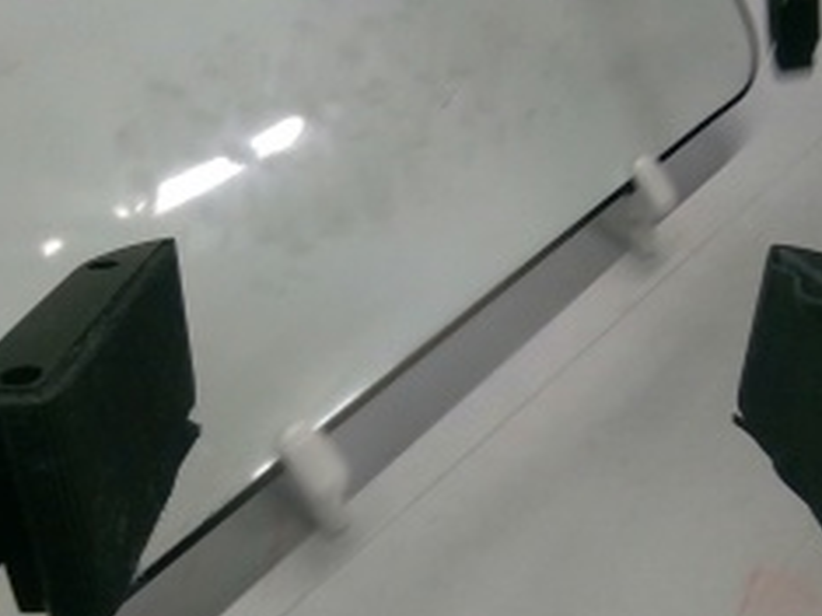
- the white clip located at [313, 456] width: 15 mm
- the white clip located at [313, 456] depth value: 202 mm
